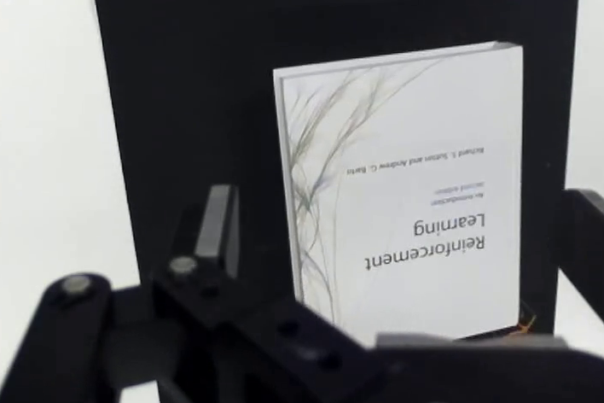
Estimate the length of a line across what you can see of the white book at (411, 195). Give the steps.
Physical size: about 18.8 cm
Opposite edges: (286, 208), (520, 185)
Apparent size = sqrt((520 - 286)^2 + (208 - 185)^2) = 235 px
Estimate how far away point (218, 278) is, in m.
0.108
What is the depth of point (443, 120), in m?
0.429
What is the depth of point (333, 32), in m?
0.433
